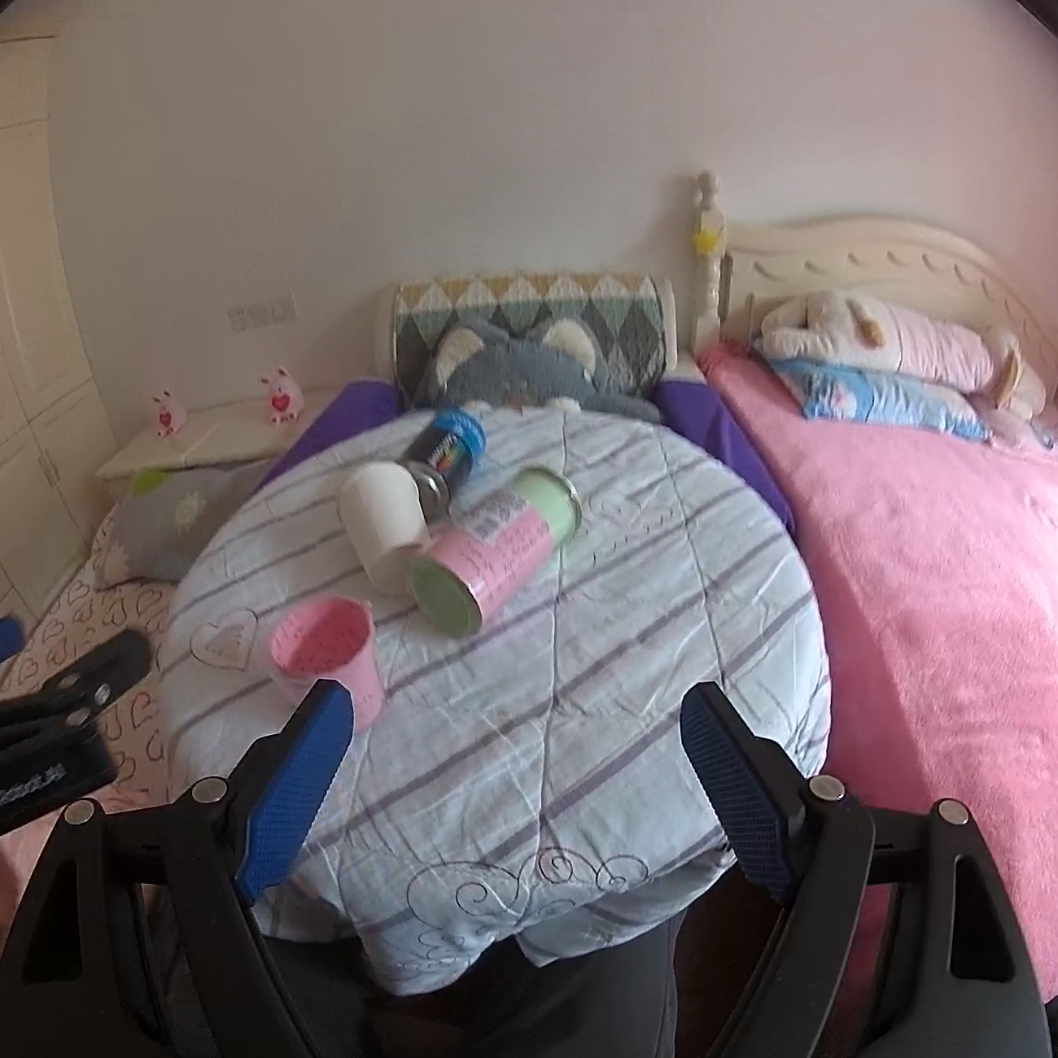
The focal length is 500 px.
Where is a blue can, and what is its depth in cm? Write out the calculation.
Pixel: (443, 453)
Edge pixels: (411, 445), (467, 478)
Apparent span = √((467 − 411)² + (478 − 445)²) = 65 px
Actual span ≈ 6.1 cm
Distance = focal length × actual span ÷ apparent span = 500 × 6.1 ÷ 65 = 46.9 cm
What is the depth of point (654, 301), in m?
1.093
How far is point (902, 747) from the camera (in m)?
0.395
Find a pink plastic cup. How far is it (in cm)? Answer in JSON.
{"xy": [326, 637], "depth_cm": 27.6}
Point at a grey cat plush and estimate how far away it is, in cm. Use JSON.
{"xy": [553, 365], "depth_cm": 103.9}
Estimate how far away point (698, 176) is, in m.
0.965
